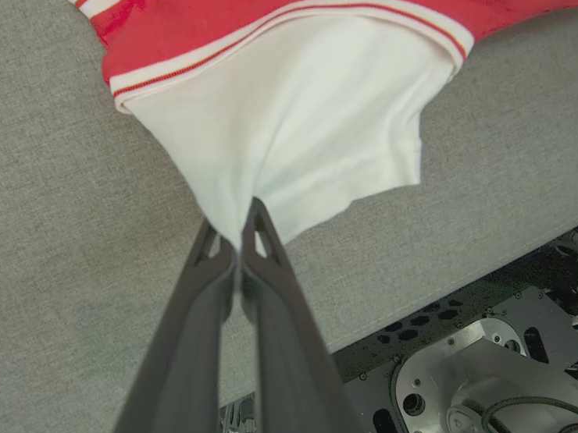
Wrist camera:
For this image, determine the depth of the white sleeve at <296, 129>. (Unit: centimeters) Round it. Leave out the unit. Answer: 14
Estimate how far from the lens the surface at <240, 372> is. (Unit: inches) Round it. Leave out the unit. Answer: 9
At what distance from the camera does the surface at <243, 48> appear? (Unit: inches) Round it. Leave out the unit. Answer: 7
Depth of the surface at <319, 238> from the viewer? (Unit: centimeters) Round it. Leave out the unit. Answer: 24
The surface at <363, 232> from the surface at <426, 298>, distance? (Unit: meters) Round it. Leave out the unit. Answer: 0.07
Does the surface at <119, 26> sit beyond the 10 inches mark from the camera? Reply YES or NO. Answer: NO.
